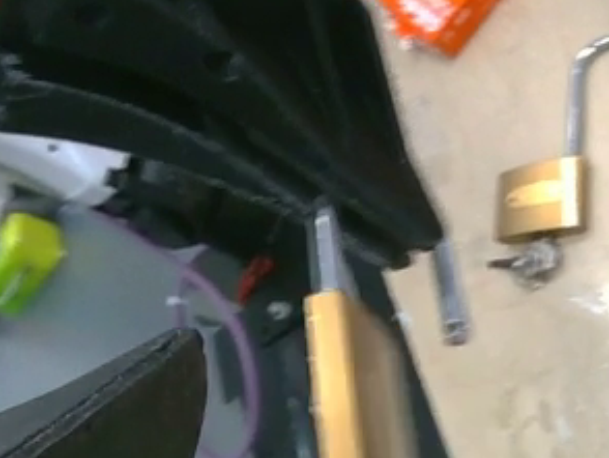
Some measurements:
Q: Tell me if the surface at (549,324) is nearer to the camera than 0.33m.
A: No.
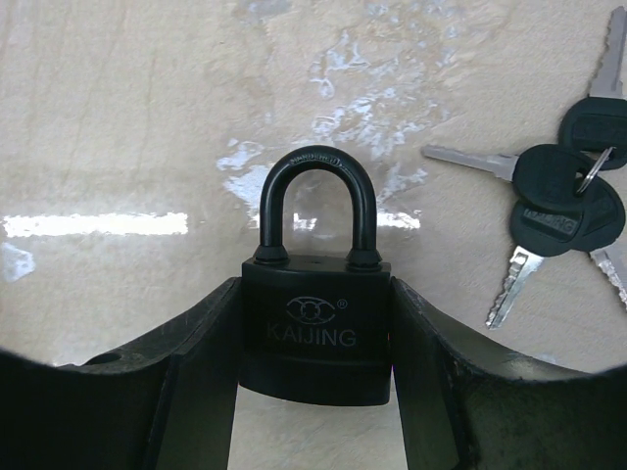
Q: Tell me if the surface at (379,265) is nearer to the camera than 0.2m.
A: Yes.
